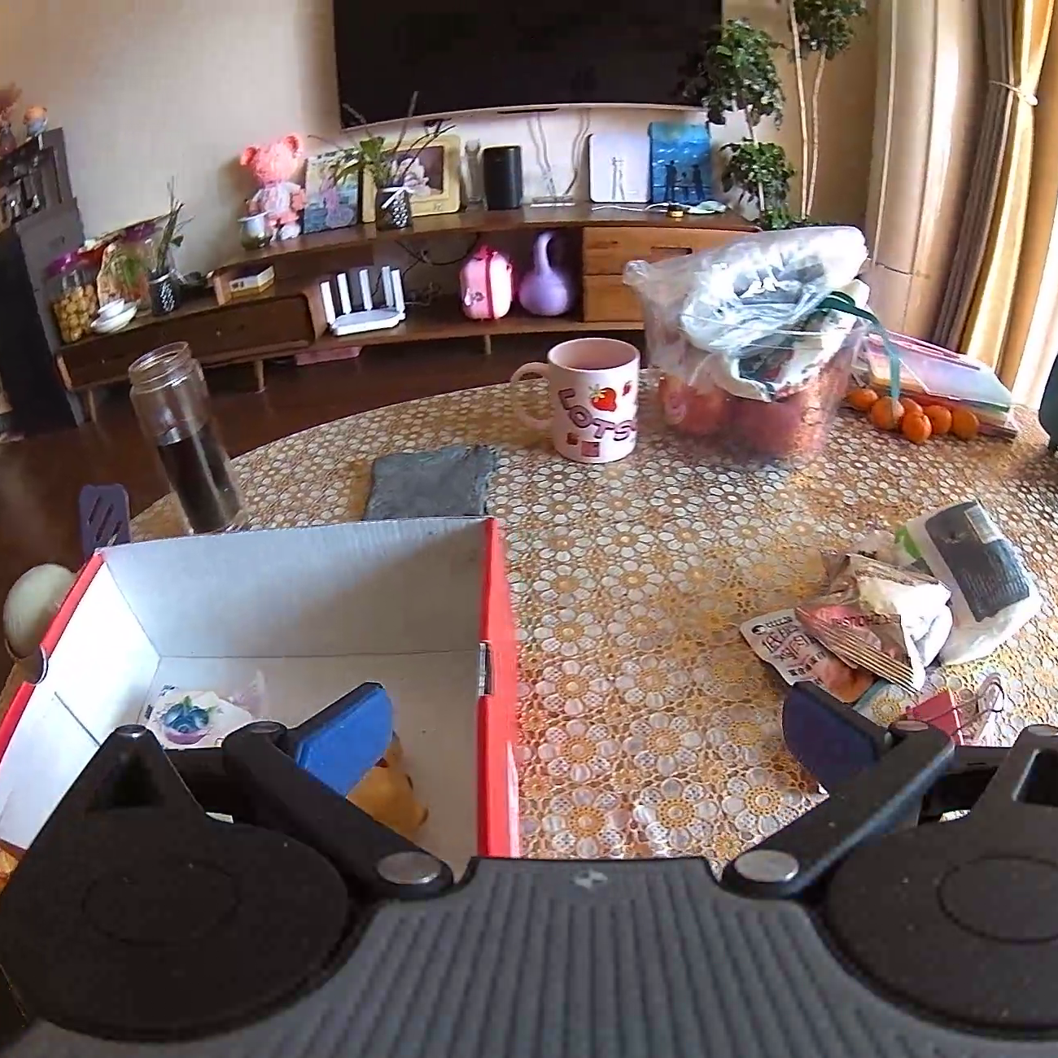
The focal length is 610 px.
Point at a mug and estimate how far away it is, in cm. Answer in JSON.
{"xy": [592, 376], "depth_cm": 50.0}
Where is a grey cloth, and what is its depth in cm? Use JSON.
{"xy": [443, 483], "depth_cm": 52.2}
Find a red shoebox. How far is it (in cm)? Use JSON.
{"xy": [321, 611], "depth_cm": 35.2}
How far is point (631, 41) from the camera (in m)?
1.375
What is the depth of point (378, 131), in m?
1.541
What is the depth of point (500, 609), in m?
0.312
